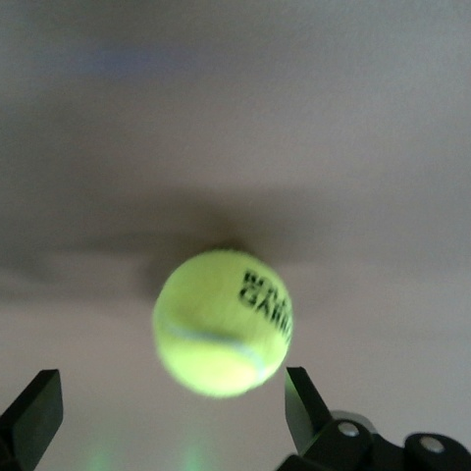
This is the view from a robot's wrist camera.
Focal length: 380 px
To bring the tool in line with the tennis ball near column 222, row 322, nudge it right.
